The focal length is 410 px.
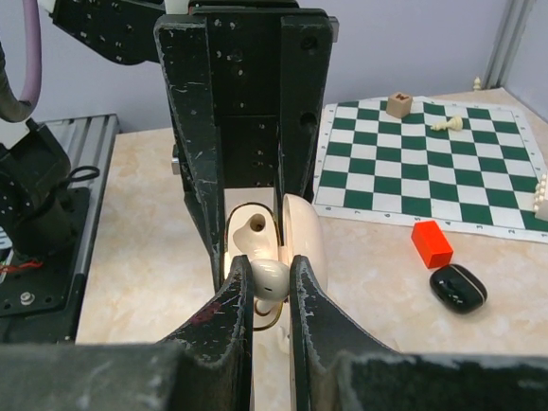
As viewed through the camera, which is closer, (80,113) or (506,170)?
(506,170)

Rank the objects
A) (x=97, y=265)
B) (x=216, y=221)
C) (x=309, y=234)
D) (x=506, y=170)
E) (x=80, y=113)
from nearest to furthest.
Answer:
1. (x=309, y=234)
2. (x=216, y=221)
3. (x=97, y=265)
4. (x=506, y=170)
5. (x=80, y=113)

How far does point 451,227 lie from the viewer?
19.36 inches

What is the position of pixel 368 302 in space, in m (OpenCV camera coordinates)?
(0.098, 0.101, 0.421)

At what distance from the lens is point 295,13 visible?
0.174m

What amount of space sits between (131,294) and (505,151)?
1.827 ft

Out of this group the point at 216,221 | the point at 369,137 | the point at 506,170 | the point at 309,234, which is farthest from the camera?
the point at 369,137

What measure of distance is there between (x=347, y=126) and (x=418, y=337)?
0.384 meters

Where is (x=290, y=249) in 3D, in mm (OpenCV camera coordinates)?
(6, 17, 161)

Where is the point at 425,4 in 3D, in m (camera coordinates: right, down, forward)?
(0.261, -0.346, 0.695)

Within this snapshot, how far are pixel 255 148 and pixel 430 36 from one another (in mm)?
655

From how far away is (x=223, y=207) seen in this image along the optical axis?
183 mm

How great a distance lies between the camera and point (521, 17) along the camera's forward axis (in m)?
0.710

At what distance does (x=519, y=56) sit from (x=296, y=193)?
763 millimetres

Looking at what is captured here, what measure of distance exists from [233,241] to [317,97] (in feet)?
0.239

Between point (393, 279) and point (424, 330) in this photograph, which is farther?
point (393, 279)

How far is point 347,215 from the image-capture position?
0.517 metres

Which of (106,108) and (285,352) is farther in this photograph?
(106,108)

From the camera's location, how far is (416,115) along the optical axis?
2.263 ft

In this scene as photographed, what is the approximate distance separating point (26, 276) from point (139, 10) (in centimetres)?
34.1

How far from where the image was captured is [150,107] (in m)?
0.737

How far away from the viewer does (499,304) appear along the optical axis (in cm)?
41.0

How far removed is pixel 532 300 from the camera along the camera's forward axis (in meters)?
0.411
